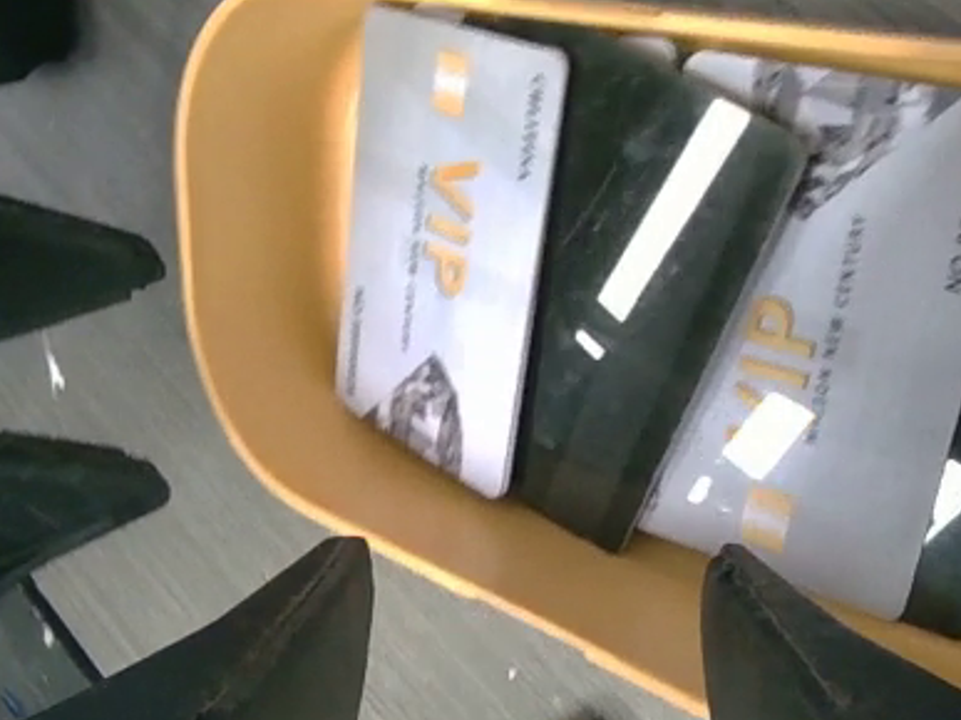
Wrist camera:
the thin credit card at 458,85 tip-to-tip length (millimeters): 84
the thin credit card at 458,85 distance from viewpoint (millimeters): 192
